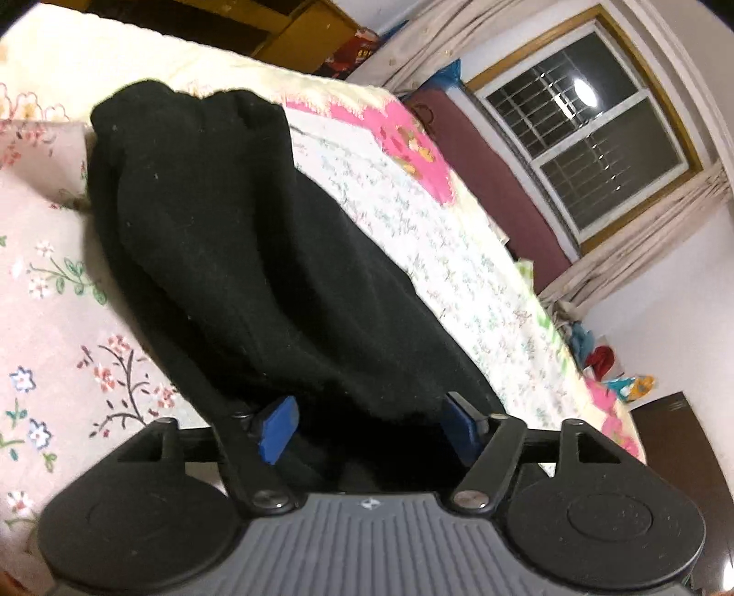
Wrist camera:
Depth reading at the spot at (507, 364)? 52.4 cm
Depth reading at the spot at (495, 281)? 72.1 cm
Depth reading at the spot at (510, 223)? 206.4 cm
